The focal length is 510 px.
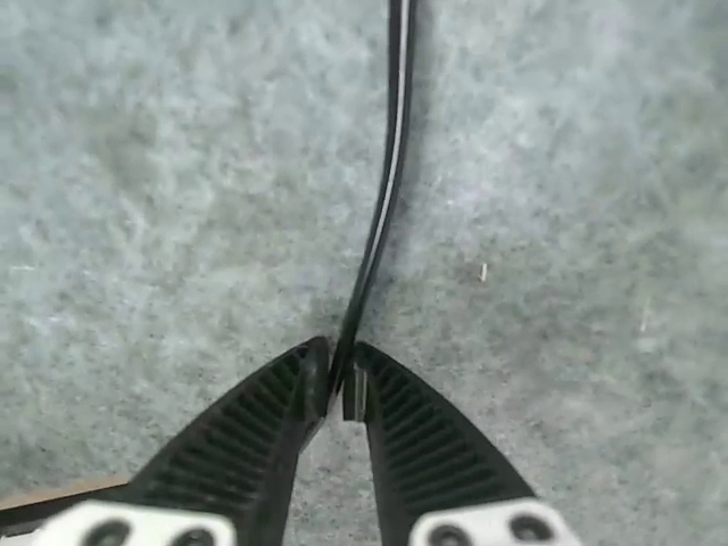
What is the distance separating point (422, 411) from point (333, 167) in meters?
0.051

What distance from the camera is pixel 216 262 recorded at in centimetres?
11.1

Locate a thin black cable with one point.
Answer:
[382, 193]

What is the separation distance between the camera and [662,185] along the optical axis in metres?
0.099

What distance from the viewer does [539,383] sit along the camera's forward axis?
0.123 m

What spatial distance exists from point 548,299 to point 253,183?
2.65 inches

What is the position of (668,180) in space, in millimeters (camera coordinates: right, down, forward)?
(56, -18, 99)

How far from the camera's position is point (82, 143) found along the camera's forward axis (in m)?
0.100

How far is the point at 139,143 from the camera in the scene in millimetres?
99

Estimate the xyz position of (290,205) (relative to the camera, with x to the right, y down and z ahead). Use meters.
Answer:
(-0.017, -0.014, 0.104)

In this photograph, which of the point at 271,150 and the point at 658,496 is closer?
the point at 271,150

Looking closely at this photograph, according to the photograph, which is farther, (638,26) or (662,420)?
(662,420)

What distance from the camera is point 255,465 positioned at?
0.087 meters

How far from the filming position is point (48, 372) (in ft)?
0.418

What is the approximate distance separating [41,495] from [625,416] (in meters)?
0.165

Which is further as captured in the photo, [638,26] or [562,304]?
[562,304]

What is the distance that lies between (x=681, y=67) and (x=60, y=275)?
0.130 m

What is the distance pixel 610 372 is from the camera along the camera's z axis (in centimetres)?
12.1
